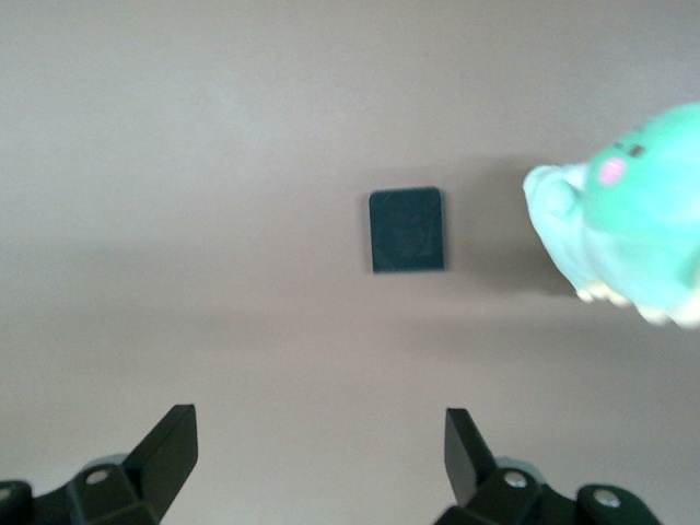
Question: Relative to the gripper, where exactly is the green plush toy at (x=634, y=229): left/right, above/below, ahead/behind, in centimetres?
Answer: 18.0 centimetres right / 7.0 centimetres up / 9.4 centimetres forward

